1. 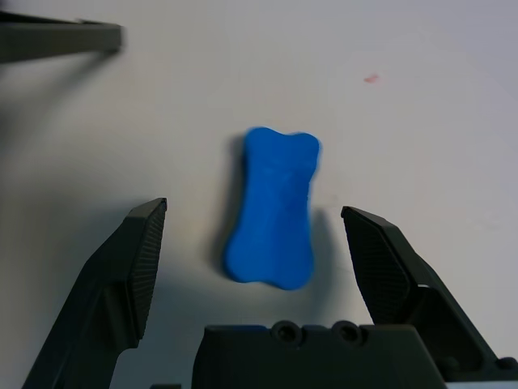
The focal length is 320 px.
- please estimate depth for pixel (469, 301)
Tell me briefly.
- Pixel (469, 301) sits about 0.158m away.
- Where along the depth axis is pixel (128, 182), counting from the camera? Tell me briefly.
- It's roughly 0.159m from the lens.
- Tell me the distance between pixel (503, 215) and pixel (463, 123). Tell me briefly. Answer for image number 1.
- My estimate is 0.054m.
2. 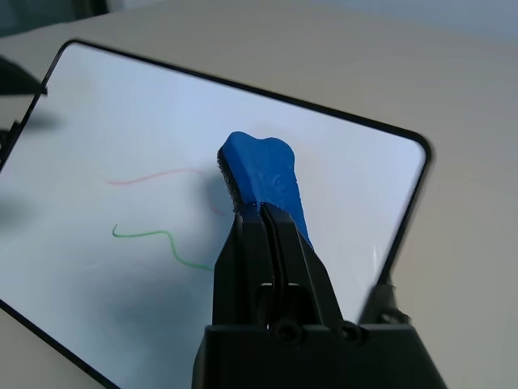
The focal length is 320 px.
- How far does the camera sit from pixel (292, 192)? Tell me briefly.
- 0.149m.
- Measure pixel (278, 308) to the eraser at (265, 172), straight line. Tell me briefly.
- About 0.075m apart.
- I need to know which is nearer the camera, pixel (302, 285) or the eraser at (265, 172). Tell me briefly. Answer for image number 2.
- Pixel (302, 285) is nearer.
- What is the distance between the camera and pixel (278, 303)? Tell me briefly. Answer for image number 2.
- 0.084m, roughly.
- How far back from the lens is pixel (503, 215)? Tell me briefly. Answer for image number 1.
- About 0.168m.
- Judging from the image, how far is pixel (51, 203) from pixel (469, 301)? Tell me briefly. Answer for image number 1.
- approx 0.213m
